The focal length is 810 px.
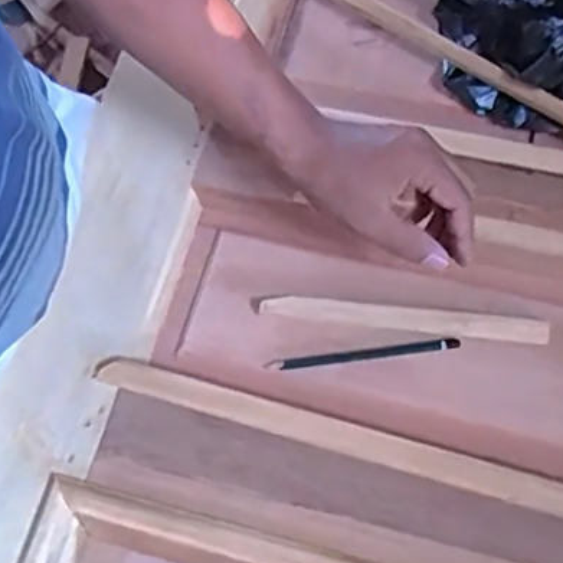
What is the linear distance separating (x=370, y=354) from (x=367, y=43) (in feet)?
1.059

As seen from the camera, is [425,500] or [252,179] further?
[252,179]

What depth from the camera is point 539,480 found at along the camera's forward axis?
592 millimetres

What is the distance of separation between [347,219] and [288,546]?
0.770 ft

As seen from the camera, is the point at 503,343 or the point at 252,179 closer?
the point at 503,343

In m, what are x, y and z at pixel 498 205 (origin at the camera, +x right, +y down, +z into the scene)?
(0.187, -0.066, 0.692)

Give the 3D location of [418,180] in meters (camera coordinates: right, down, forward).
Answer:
(0.095, -0.070, 0.559)

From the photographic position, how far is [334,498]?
0.603 meters

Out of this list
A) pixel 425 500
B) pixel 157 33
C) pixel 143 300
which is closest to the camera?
pixel 157 33

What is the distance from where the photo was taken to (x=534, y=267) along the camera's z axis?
679 mm

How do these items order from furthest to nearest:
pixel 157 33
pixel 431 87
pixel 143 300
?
pixel 431 87 > pixel 143 300 > pixel 157 33

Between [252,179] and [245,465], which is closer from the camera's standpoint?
[245,465]

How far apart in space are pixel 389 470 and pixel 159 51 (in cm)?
34.0

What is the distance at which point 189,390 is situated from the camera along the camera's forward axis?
635 mm

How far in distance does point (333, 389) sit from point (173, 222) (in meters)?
0.199

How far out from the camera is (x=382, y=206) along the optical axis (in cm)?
56.2

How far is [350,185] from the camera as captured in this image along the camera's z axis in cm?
55.6

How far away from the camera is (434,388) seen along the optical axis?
640 millimetres

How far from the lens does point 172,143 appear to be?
0.729m

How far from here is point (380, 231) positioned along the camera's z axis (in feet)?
1.865

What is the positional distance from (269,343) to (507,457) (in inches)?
7.81

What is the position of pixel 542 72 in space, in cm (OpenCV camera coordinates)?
(22.1, -17.7, 67.3)

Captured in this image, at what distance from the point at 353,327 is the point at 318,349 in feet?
0.106
